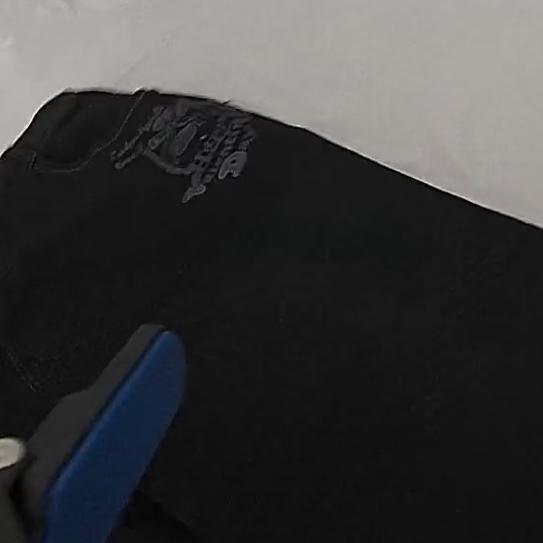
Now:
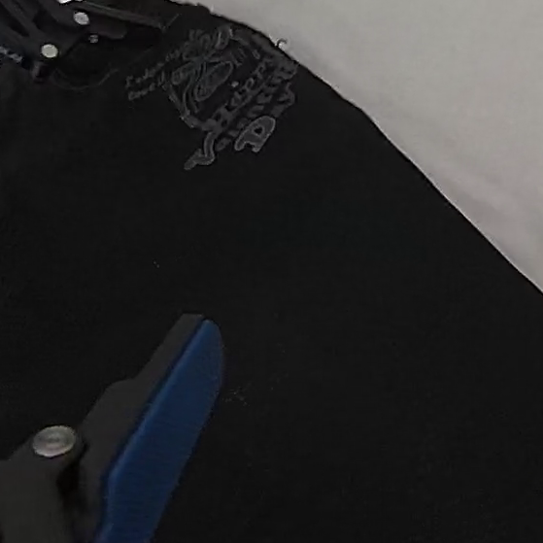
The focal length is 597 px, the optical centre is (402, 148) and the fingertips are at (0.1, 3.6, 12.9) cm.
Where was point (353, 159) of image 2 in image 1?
[318, 166]
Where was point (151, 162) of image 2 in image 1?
[154, 204]
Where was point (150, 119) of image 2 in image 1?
[139, 177]
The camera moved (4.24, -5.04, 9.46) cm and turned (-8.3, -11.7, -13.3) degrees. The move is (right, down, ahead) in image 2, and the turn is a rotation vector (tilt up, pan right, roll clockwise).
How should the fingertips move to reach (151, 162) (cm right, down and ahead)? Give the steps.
Same point in image 1: (154, 204)
Lens distortion: significant, but it mostly cancels in the depth
Corrected for the turn = (154, 204) rotated by (8.3, 11.7, 13.3) degrees = (290, 75)
Disparity in x = 290 - 151 = 139 px
Pixels from centre = 290 - 402 = -112 px
Depth = (focal length * move right - pixels from centre * move ahead) / disparity = (597 * 4.24 - (-112) * 9.46) / 139 = (2531.28 - (-1059.52)) / 139 = 3590.8 / 139 = 25.8 cm
Right of the camera ~ -11.6 cm
Down from the camera ~ 0.7 cm
Offset = (right, down, depth) - fingertips = (-11.6, 0.7, 25.8) - (0.1, 3.6, 12.9) = (-11.7, -2.9, 12.9) cm
Between the fingers? no
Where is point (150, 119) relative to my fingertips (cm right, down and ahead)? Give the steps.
Same point in image 1: (139, 177)
Lens distortion: significant, but it mostly cancels in the depth
Corrected for the turn = (139, 177) rotated by (8.3, 11.7, 13.3) degrees = (282, 47)
Disparity in x = 282 - 150 = 132 px
Pixels from centre = 282 - 402 = -120 px
Depth = (focal length * move right - pixels from centre * move ahead) / disparity = (597 * 4.24 - (-120) * 9.46) / 132 = (2531.28 - (-1135.2)) / 132 = 3666.48 / 132 = 27.8 cm
Right of the camera ~ -12.6 cm
Down from the camera ~ -1.4 cm
Offset = (right, down, depth) - fingertips = (-12.6, -1.4, 27.8) - (0.1, 3.6, 12.9) = (-12.7, -5.0, 14.9) cm
Between the fingers? no
